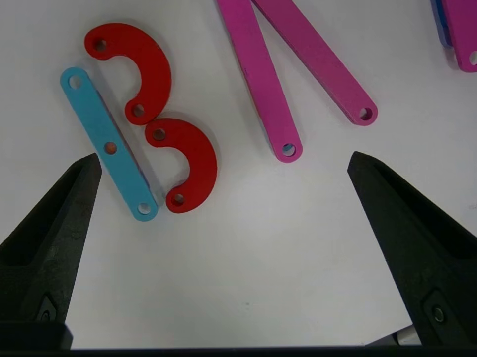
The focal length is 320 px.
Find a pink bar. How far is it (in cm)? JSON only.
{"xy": [286, 18], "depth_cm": 21.2}
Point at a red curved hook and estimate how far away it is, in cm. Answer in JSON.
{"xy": [114, 40], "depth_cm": 21.6}
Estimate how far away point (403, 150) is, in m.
0.236
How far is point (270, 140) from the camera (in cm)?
22.8
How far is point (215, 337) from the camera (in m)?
0.272
